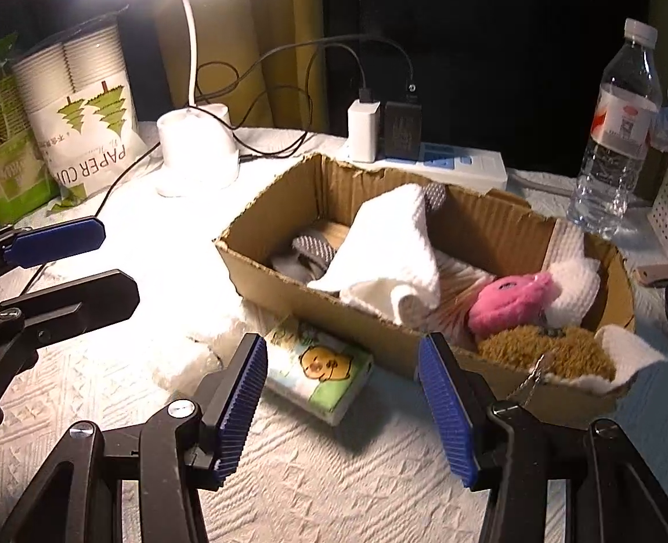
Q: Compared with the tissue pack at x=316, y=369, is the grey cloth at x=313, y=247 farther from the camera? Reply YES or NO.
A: YES
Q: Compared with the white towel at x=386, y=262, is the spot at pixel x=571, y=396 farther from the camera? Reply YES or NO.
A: NO
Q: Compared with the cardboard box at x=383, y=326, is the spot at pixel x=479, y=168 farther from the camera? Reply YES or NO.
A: YES
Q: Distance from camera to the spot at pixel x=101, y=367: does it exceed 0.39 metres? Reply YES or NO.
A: NO
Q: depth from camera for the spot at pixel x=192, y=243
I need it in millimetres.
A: Maybe 321 millimetres.
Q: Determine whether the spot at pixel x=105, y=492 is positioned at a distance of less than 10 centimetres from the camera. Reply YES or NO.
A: YES
